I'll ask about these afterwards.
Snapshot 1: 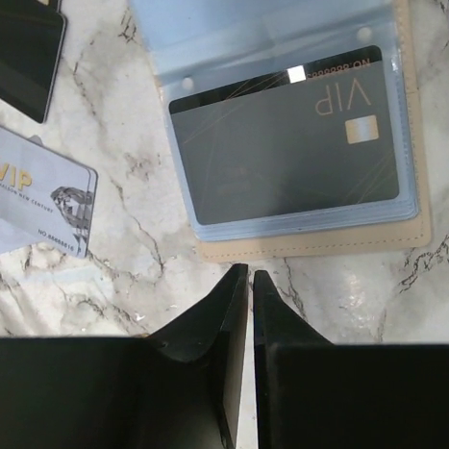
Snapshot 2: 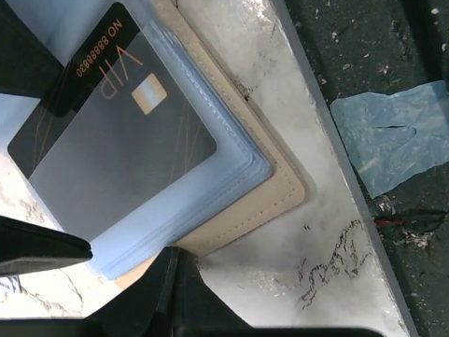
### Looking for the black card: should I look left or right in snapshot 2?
left

